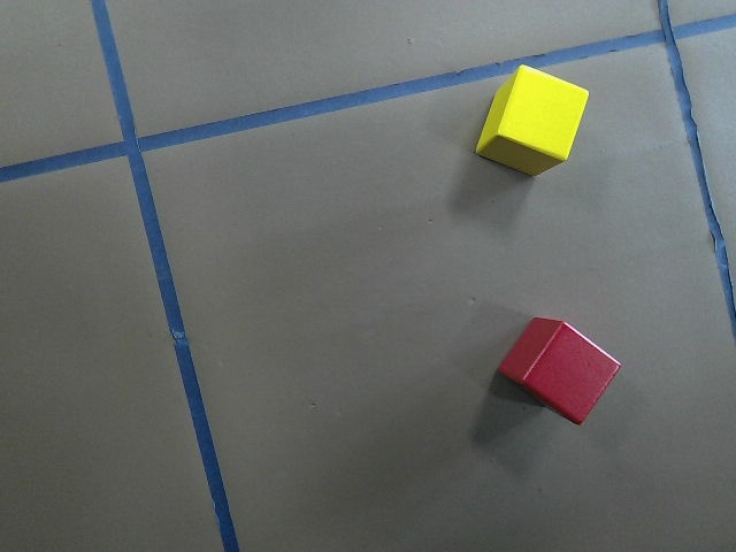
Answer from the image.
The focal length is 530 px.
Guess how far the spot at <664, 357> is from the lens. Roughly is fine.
Its depth is about 16 inches.
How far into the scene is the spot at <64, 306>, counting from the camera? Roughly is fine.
14 inches, roughly.
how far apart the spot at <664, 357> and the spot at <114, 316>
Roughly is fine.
Roughly 16 inches.
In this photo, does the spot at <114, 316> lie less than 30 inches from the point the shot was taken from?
Yes.
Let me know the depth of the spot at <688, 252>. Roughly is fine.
Somewhere near 16 inches.
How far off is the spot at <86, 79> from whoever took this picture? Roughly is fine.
Roughly 14 inches.
